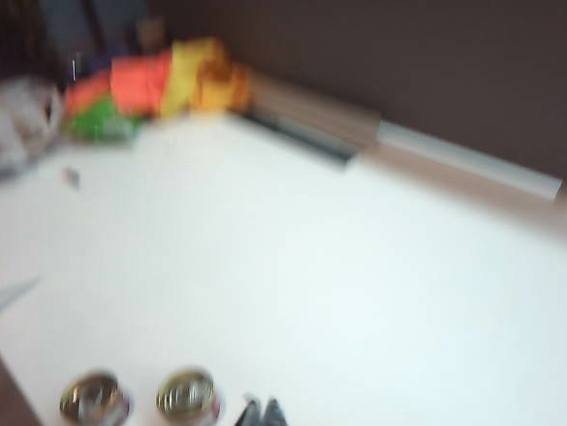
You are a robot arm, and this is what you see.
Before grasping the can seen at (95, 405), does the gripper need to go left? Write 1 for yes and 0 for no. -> 1
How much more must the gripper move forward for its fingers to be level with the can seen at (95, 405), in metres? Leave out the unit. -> 0.20
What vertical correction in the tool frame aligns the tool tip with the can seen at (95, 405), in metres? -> 0.28 down
